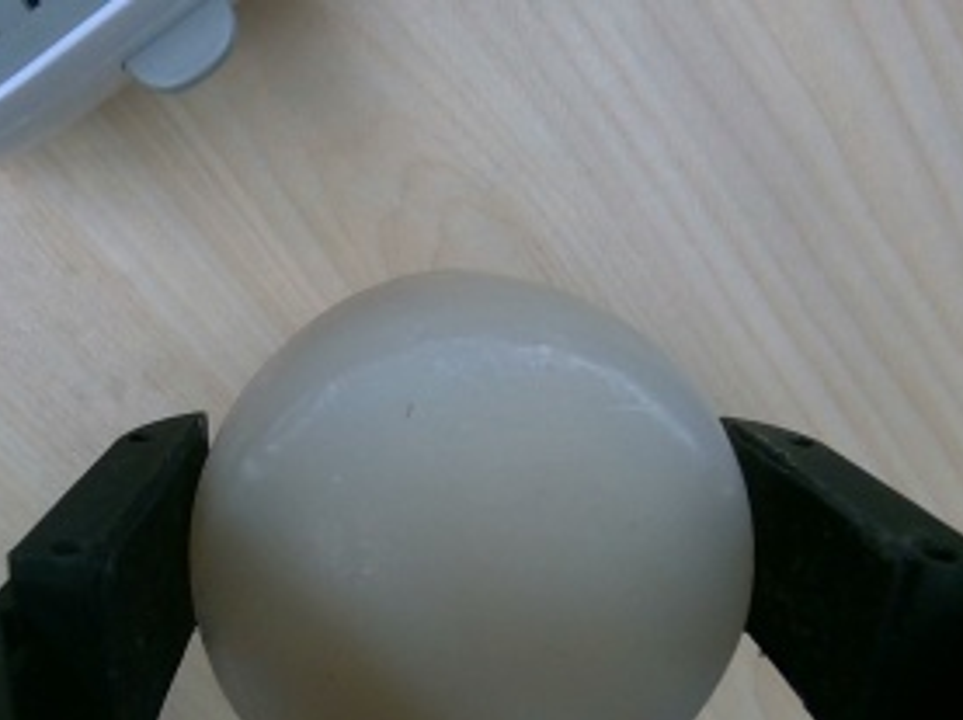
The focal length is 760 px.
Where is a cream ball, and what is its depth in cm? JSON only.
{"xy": [471, 513], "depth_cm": 7.6}
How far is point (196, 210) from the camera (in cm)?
17.2
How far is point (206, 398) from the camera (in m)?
0.183
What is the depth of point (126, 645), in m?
0.071
